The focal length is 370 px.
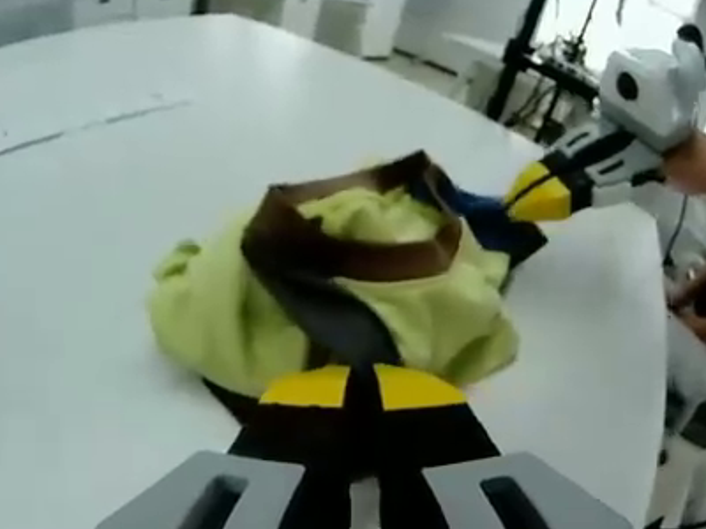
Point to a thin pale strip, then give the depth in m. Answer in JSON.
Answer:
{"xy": [73, 127], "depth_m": 0.289}

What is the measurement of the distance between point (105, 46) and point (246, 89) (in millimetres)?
357

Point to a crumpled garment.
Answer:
(403,309)

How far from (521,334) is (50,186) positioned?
1.249 ft

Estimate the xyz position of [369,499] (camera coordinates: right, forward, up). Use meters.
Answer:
(0.007, 0.147, -0.109)

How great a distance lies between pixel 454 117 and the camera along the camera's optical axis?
55.3 cm

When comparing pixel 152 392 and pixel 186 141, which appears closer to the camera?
pixel 152 392

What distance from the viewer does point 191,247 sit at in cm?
20.6

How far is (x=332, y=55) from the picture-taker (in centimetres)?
68.1

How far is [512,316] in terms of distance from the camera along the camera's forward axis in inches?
9.97

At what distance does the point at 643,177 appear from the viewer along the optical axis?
21.5 centimetres

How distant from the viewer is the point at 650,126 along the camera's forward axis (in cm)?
19.7

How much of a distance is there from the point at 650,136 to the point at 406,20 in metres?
4.98

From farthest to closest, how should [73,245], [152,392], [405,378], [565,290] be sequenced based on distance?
[565,290], [73,245], [152,392], [405,378]

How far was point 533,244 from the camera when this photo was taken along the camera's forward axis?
277 millimetres

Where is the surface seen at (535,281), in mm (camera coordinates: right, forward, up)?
(153, 289, -18)

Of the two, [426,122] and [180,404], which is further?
[426,122]

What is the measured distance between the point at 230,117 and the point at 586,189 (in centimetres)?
35.9

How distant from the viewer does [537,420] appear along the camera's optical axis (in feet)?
0.63
